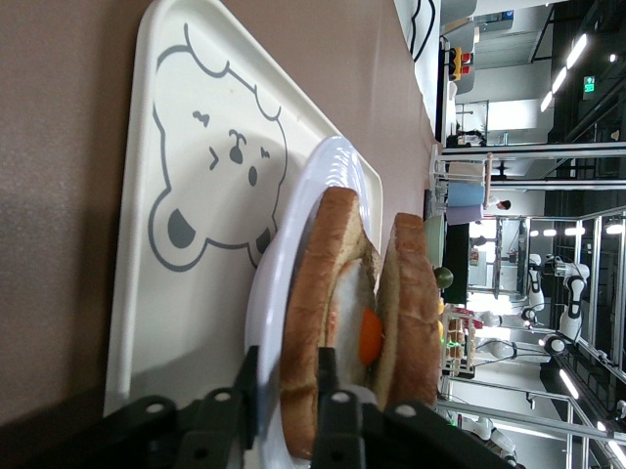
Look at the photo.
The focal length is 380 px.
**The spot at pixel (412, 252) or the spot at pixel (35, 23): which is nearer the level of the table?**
the spot at pixel (35, 23)

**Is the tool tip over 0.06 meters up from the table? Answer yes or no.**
no

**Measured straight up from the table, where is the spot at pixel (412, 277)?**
0.088 meters

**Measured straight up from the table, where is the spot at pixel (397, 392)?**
0.088 meters

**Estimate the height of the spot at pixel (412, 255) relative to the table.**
0.086 meters

